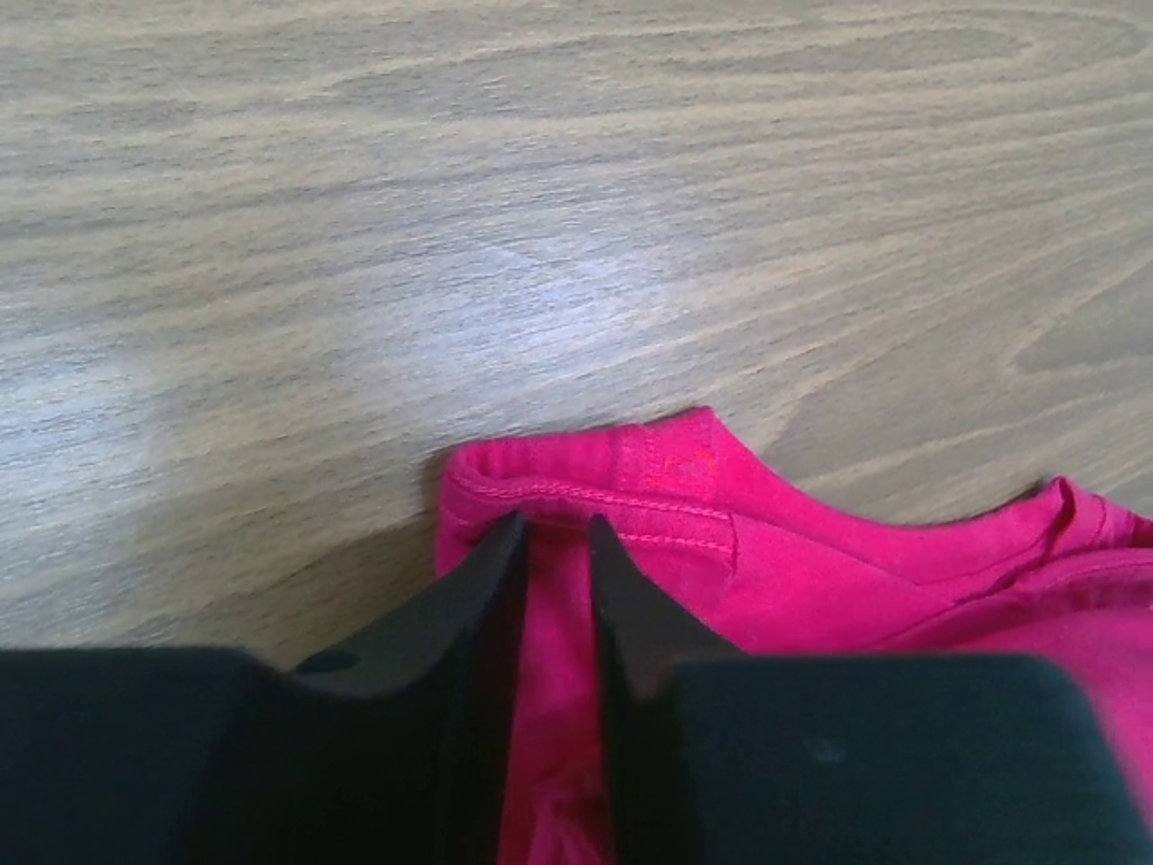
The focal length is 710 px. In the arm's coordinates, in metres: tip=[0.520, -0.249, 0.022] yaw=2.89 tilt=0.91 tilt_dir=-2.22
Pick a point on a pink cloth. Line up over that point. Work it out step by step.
Pink cloth: at (1047, 575)
Spot straight below the gripper: (554, 519)
Offset right in the image ≈ 0.173 m
Offset up in the image ≈ -0.033 m
Image right, in the arm's axes = (cos(yaw), sin(yaw)) = (cos(2.89), sin(2.89)) = (-0.969, 0.249)
Image up, in the arm's axes = (-sin(yaw), cos(yaw)) = (-0.249, -0.969)
Move = offset right × image right + offset up × image up = 0.173 × (-0.969, 0.249) + (-0.033) × (-0.249, -0.969) = (-0.159, 0.075) m
Target = tip + move = (0.520, -0.249) + (-0.159, 0.075) = (0.361, -0.174) m
Length of the move = √((-0.159)² + 0.075²) = 0.176 m
Already lined up (within 0.02 m)? 0.176 ≥ 0.02, so no
